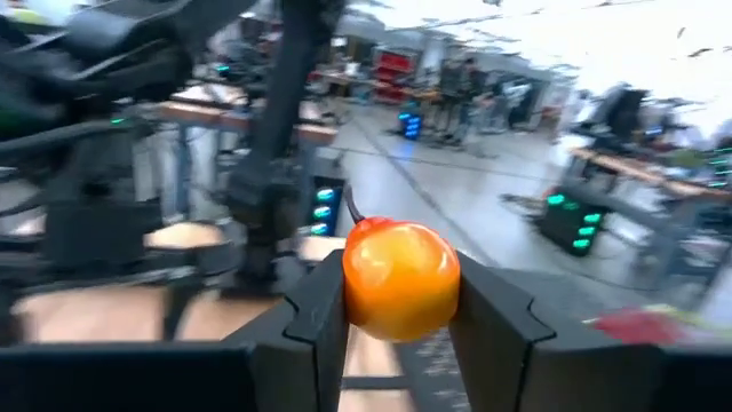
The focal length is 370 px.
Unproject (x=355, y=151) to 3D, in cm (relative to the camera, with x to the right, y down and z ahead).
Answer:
(-12.2, -70.6, 496.2)

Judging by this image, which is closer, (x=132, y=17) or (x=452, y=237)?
(x=132, y=17)

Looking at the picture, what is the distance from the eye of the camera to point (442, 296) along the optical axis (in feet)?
0.283

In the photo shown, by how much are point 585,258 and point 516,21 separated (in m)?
3.472

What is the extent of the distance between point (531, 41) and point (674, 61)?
5.405ft

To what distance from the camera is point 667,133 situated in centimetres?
312.6

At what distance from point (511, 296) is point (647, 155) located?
3911 millimetres

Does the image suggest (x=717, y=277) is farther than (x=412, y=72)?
No

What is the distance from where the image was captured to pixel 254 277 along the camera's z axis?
49.8cm

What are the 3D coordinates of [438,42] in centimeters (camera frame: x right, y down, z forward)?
(108.8, -236.7, 542.7)

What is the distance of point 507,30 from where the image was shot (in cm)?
510.7

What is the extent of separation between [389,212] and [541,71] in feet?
12.255

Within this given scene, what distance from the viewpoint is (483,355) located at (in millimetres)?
77

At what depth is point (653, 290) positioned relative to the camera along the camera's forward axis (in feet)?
9.226

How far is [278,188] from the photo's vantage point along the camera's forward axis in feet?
1.473

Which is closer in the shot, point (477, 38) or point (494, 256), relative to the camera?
point (494, 256)

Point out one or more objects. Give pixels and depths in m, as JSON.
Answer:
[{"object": "small orange fruit", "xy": [400, 278], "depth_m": 0.084}]

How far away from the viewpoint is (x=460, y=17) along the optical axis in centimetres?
520.5
